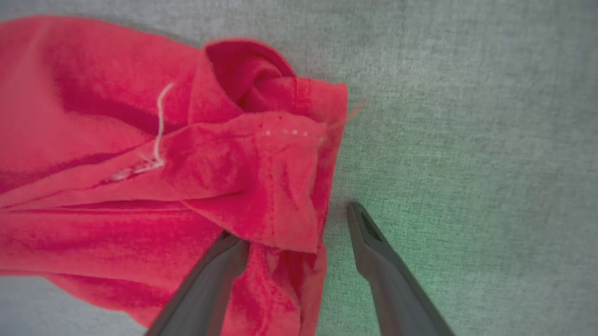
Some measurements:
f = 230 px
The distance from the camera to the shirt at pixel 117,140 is 8.0 cm.
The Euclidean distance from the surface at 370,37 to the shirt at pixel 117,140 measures 9.8 cm.
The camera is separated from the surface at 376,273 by 7.4 cm.
